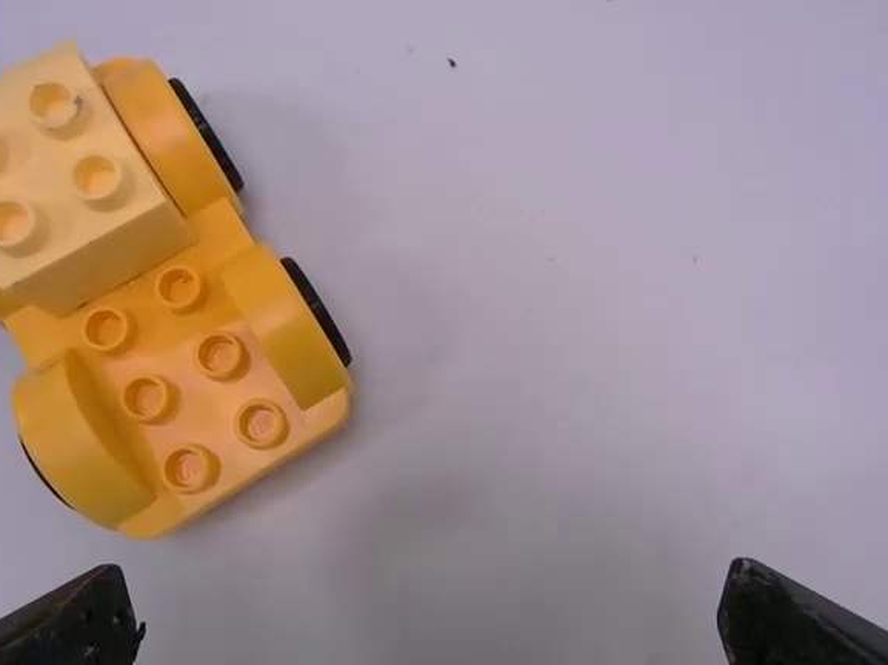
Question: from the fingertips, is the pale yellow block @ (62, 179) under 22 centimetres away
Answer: yes

